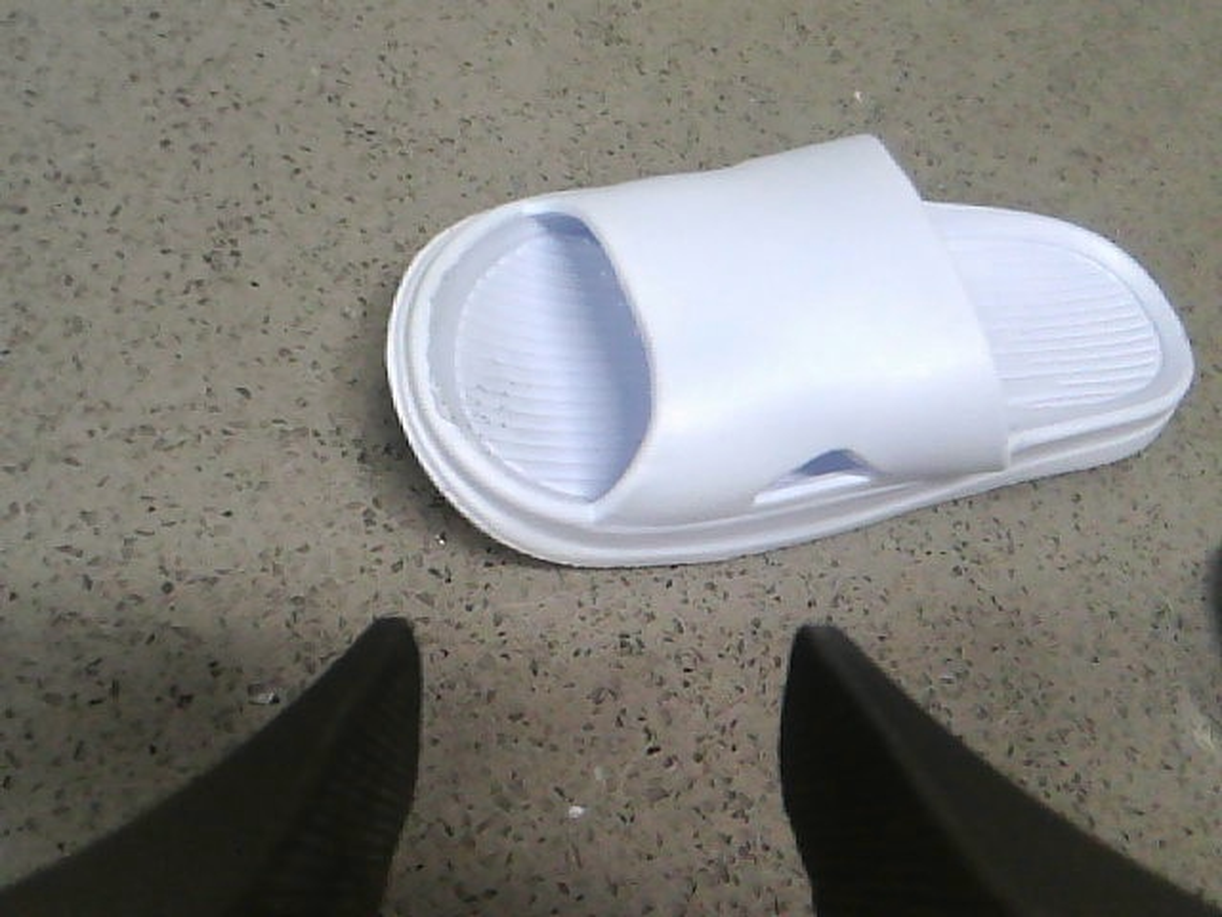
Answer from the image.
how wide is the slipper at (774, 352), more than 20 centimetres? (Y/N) N
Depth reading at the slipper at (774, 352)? 20 centimetres
